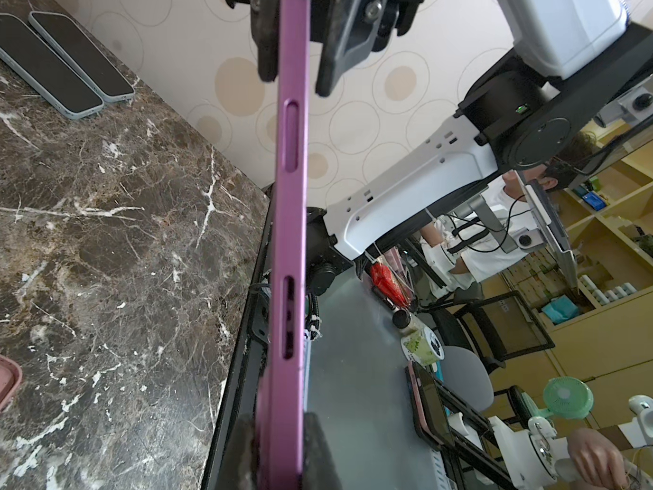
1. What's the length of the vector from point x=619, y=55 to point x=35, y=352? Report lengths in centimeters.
52.7 cm
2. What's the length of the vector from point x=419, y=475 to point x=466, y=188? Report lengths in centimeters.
46.1 cm
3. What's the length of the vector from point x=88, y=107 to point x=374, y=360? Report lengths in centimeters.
63.0 cm
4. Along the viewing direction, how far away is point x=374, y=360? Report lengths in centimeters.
66.1 cm
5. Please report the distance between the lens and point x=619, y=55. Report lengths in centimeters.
30.3 cm
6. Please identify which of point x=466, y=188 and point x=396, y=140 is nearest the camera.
point x=466, y=188
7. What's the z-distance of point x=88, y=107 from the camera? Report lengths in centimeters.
39.0 cm
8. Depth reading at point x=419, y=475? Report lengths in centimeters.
57.1 cm
